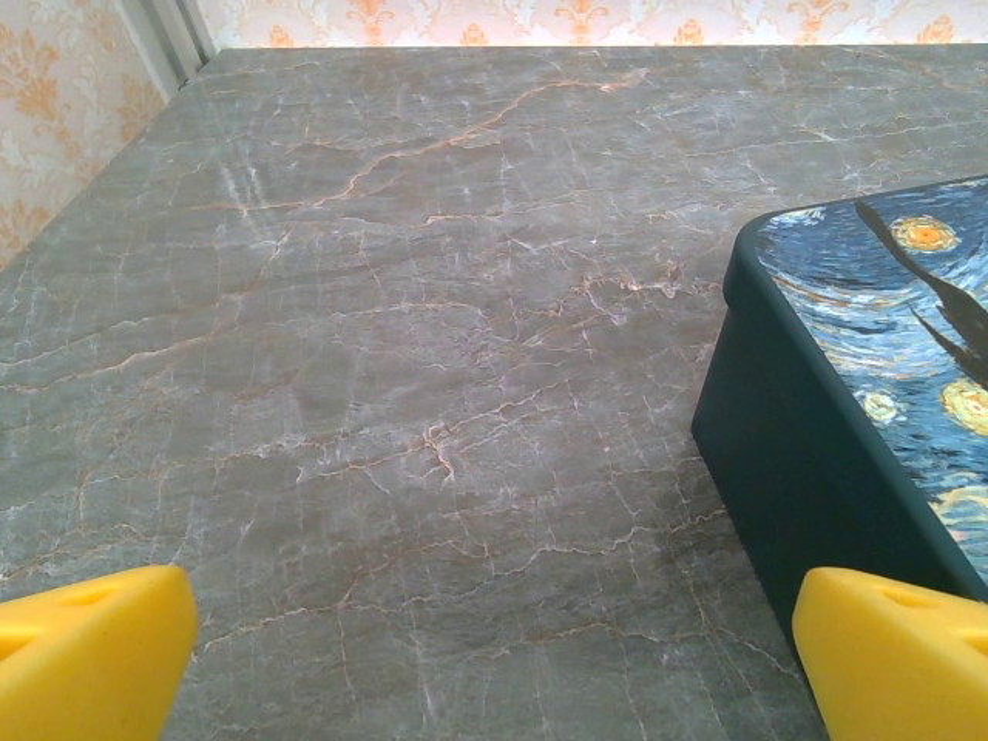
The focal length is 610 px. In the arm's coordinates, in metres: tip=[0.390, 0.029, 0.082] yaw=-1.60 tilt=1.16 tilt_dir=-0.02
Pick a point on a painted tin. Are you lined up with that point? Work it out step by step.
Painted tin: pixel (842, 419)
Spot straight below the gripper: (509, 705)
Offset right in the picture ≈ 0.063 m
Offset up in the picture ≈ 0.030 m
Picture right, in the arm's axes = (cos(yaw), sin(yaw)) = (cos(-1.60), sin(-1.60)) = (-0.029, -1.000)
Picture up, in the arm's axes = (-sin(yaw), cos(yaw)) = (1.000, -0.029)
Move = offset right · picture right + offset up · picture up = 0.063 · (-0.029, -1.000) + 0.030 · (1.000, -0.029) = (0.028, -0.064) m
Goal = tip + move = (0.390, 0.029) + (0.028, -0.064) = (0.418, -0.035) m
Distance to move = √(0.028² + (-0.064)²) = 0.070 m
Lined up (within 0.02 m)? 0.070 ≥ 0.02, so no
